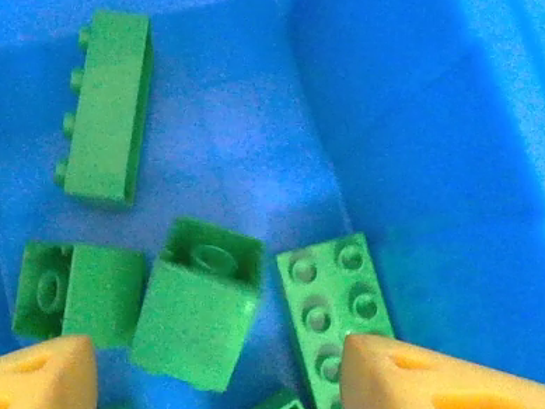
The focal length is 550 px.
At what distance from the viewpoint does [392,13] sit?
5.29 inches

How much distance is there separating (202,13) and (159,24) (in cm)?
1.7

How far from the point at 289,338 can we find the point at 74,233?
8.6 centimetres

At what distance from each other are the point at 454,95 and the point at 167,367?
0.346ft

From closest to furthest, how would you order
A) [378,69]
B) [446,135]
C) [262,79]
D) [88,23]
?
[446,135]
[378,69]
[88,23]
[262,79]

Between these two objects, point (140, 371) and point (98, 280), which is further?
point (140, 371)

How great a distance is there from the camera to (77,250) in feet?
0.54

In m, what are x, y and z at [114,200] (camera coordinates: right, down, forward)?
(-0.052, -0.001, 0.177)

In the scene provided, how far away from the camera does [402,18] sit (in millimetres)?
131

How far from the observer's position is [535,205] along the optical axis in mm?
107

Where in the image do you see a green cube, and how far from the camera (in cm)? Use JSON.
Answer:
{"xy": [196, 303], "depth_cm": 15.8}

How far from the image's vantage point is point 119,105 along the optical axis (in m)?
0.17

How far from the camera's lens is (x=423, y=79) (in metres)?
0.13

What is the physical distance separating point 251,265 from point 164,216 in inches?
1.80

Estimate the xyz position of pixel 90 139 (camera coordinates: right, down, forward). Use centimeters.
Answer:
(-5.8, -2.1, 16.9)

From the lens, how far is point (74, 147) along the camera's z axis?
0.17 metres

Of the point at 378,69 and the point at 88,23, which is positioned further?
the point at 88,23

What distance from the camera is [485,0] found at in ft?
0.36
